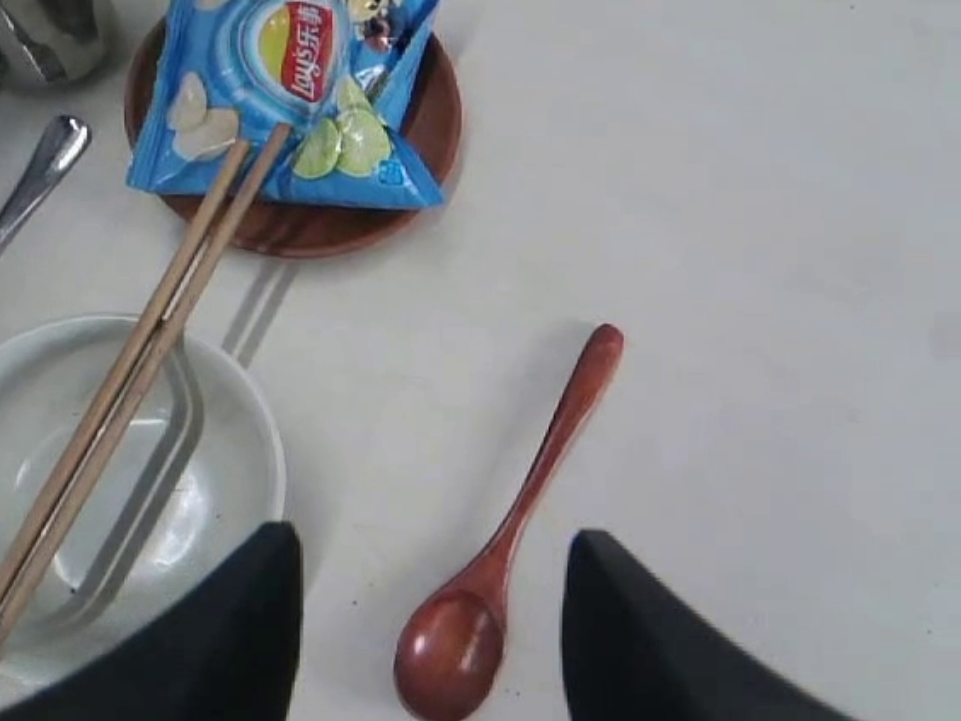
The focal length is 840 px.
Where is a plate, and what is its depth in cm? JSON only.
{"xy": [195, 476], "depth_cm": 34.0}
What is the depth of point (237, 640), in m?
0.084
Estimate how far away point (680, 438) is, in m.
0.365
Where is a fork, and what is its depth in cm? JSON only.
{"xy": [38, 171], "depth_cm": 38.1}
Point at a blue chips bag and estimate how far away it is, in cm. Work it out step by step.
Pixel: (326, 67)
Edges: (150, 104), (406, 104)
Size in pixels = 406 - 150 = 256 px
Real size ~ 10.7 cm
Depth = focal length * real size / size in pixels = 840 * 10.7 / 256 = 35.1 cm
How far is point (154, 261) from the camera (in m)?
0.372
